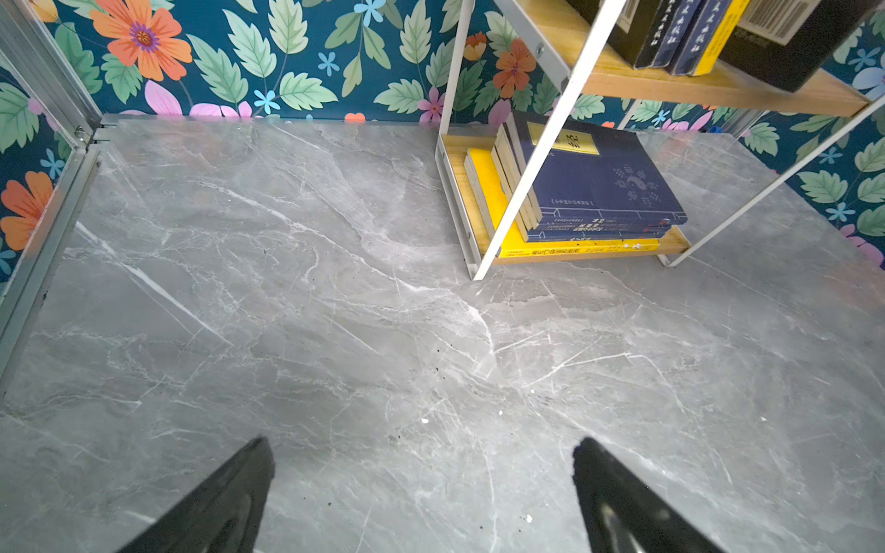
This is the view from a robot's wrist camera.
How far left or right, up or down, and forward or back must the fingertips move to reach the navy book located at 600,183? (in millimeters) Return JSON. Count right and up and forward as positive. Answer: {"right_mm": 190, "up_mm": 22, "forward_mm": 283}
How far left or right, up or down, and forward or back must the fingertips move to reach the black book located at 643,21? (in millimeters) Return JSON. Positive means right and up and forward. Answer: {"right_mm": 129, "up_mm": 133, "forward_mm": 166}
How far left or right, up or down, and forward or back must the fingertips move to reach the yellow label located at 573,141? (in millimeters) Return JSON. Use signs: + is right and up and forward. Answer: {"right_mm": 169, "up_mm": 59, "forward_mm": 326}
